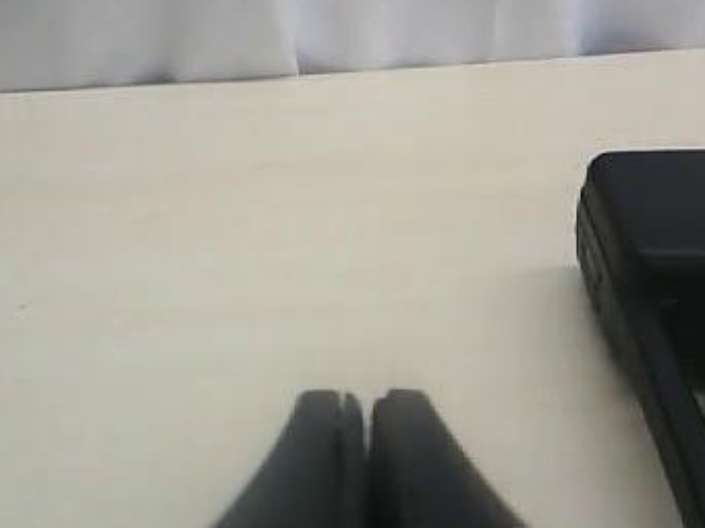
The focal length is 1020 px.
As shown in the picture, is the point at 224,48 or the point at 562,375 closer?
the point at 562,375

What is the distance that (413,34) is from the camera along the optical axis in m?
0.67

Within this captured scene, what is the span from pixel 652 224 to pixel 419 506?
33.6 centimetres

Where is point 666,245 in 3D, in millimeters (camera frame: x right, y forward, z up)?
(121, 390, 7)

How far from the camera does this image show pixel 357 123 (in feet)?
2.03

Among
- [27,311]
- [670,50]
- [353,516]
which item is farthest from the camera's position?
[670,50]

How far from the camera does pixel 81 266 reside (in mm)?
494

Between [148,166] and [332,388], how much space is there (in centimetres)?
22.1

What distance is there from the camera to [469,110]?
2.073 feet

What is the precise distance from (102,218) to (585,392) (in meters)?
0.27

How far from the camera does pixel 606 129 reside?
60.7 cm

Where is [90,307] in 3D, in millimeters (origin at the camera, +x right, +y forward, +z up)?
(-119, 467, -20)

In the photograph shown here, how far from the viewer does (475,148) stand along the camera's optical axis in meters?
0.59

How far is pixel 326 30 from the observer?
2.172ft

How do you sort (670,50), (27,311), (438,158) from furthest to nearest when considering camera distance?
1. (670,50)
2. (438,158)
3. (27,311)

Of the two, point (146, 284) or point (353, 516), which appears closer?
point (353, 516)

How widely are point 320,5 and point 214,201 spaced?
18.0 cm

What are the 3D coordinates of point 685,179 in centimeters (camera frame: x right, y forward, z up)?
(14.0, 42.7, 3.6)

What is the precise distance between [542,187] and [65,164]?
0.27 metres

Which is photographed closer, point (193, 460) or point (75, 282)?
point (193, 460)

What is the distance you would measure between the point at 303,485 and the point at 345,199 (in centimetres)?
45.6

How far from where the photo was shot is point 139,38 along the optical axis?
0.65m

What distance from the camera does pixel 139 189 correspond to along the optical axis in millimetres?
556
